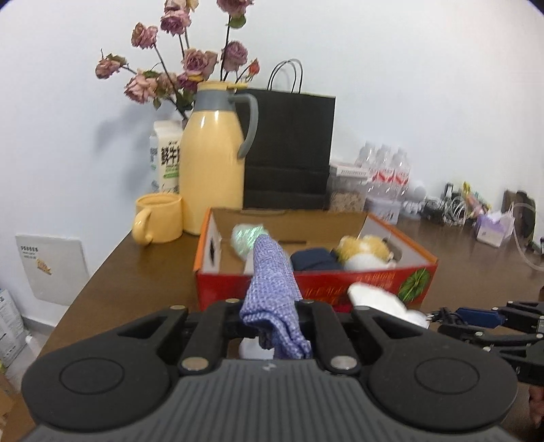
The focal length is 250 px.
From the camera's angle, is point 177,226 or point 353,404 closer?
point 353,404

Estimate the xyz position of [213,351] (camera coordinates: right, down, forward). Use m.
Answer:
(-0.016, 0.035, 0.065)

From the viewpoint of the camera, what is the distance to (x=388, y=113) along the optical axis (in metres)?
0.713

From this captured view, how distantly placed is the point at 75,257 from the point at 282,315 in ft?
3.298

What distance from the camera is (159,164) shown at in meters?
0.522

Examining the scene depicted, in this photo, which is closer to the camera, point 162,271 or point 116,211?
point 162,271

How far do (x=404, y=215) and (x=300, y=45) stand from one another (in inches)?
25.62

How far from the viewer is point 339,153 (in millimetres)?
749

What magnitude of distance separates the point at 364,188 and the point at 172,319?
645 mm

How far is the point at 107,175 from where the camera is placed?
26.90 inches

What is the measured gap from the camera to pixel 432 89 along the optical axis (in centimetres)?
68.6

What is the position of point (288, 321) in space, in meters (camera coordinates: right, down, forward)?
(0.007, 0.036, 0.093)

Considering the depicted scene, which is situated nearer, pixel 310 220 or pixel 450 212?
pixel 310 220

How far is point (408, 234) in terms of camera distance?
0.627 meters

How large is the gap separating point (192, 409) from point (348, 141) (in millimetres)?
802

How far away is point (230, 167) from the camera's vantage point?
483 mm

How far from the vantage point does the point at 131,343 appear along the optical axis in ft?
0.206

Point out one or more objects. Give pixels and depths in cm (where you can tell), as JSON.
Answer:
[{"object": "yellow thermos jug", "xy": [213, 160], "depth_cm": 46.4}, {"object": "plush toy", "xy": [366, 252], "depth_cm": 37.3}, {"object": "shiny greenish ball", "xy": [246, 236], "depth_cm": 40.8}, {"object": "red cardboard box", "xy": [328, 284], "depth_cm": 27.8}, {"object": "purple woven cloth", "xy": [273, 282]}]
